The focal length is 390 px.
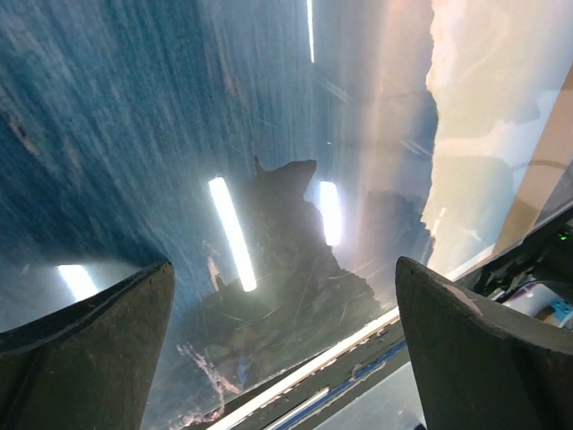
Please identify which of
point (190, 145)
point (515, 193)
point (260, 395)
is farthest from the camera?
point (515, 193)

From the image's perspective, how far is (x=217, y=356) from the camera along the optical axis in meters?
0.21

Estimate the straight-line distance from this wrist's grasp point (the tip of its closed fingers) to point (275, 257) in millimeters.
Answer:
35

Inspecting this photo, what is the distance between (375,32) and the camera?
136 millimetres

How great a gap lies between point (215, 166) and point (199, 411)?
174 millimetres

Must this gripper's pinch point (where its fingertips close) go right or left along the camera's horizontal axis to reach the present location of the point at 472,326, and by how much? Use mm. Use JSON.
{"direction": "right", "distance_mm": 43}

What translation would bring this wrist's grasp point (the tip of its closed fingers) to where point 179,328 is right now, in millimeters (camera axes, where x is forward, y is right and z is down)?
(28, -47, 33)

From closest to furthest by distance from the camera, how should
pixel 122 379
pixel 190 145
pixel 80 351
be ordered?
pixel 80 351 → pixel 122 379 → pixel 190 145

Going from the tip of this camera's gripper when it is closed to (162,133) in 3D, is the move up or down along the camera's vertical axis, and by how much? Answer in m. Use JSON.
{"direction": "up", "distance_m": 0.044}

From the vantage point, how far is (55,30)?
0.09m

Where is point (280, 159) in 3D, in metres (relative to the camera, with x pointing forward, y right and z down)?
(0.148, -0.002, -0.021)

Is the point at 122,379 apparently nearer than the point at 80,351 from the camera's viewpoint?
No

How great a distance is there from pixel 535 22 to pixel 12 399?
234 mm

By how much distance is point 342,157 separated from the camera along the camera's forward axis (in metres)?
0.17

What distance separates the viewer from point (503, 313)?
8.9 cm

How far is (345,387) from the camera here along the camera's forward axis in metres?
0.35

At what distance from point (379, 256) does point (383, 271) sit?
0.02 metres

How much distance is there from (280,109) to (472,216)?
0.20 meters

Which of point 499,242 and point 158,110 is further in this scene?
point 499,242

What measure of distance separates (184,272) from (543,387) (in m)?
0.13

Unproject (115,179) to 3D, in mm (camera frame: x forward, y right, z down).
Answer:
(118, -52, -11)

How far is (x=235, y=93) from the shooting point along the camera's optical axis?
122mm

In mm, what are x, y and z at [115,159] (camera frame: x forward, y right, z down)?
(114, -50, -16)

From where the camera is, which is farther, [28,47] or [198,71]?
[198,71]

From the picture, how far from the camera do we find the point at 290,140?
14.5cm

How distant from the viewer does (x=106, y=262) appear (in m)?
0.13
